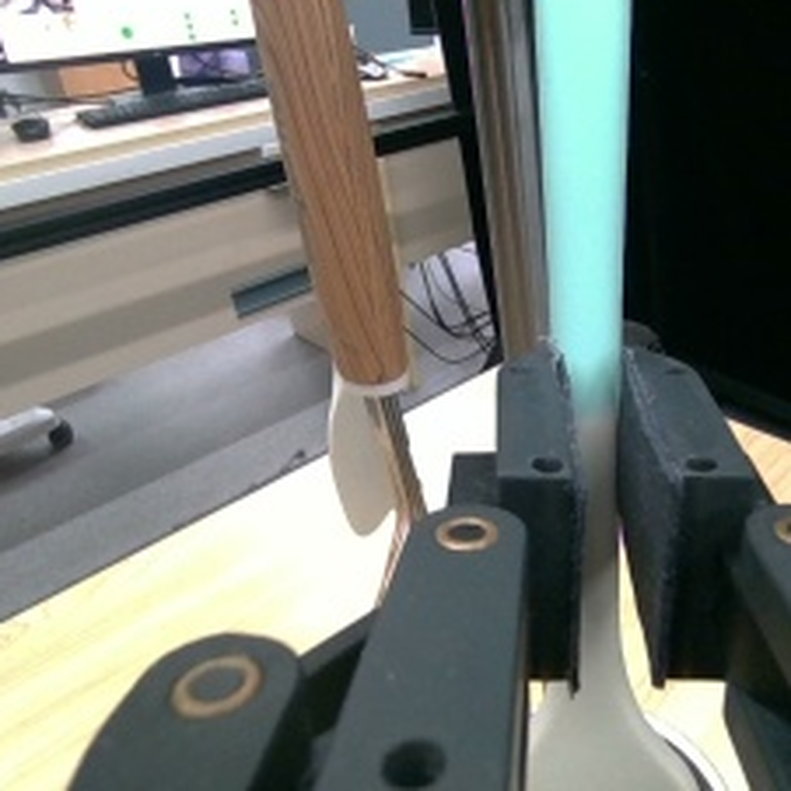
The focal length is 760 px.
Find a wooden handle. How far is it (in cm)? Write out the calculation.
Position in the image: (306, 50)
Opposite edges: (289, 174), (371, 157)
Span in the image = √((371 − 289)² + (174 − 157)²) = 84 px
Real span ≈ 1.7 cm
Distance = focal length × real span ÷ span in the image = 760 × 1.7 ÷ 84 = 15.4 cm
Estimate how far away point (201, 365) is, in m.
2.144
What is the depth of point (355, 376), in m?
0.185
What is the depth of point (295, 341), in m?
2.228
